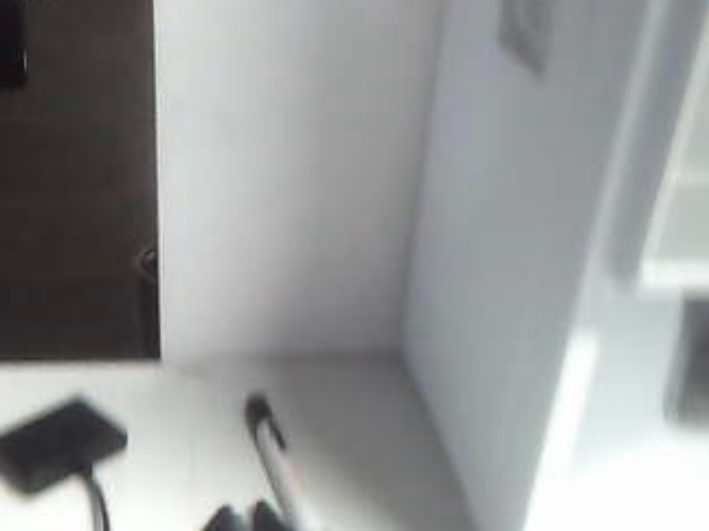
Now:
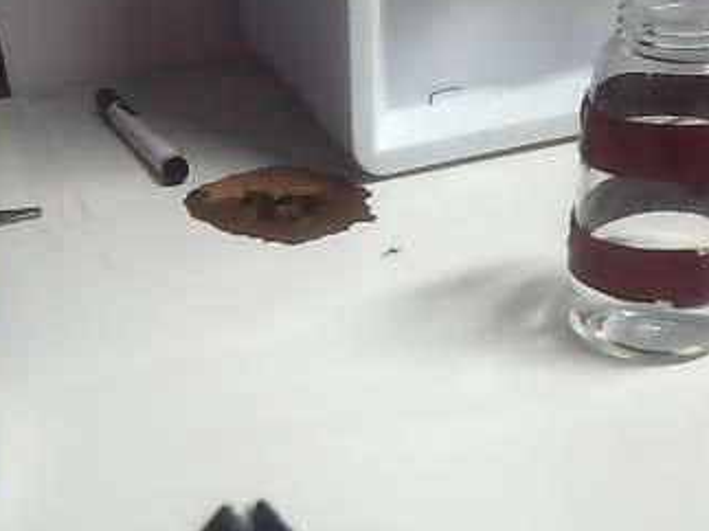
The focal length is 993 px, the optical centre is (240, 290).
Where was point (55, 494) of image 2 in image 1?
out of view
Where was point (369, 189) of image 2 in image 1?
out of view
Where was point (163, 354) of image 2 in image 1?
out of view
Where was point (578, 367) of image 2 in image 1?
out of view
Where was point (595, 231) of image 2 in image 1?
out of view
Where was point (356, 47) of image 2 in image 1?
[533, 523]
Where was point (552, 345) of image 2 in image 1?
out of view
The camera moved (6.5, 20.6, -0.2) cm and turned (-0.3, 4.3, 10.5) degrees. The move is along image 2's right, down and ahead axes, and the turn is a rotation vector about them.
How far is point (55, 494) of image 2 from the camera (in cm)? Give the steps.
Match in image 1: out of view, so can't triangulate
Estimated depth ≈ 35.2 cm
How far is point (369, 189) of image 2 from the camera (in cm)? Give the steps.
Match in image 1: out of view, so can't triangulate
Estimated depth ≈ 52.9 cm
